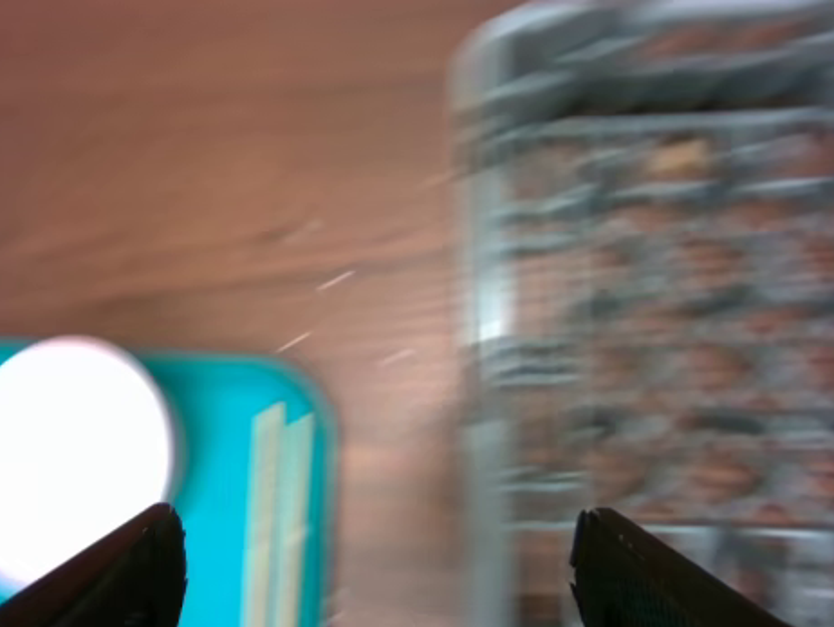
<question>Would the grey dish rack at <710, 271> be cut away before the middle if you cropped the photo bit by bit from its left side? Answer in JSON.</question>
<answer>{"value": "no"}</answer>
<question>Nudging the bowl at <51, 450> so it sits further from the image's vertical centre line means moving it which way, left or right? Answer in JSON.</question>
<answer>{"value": "left"}</answer>
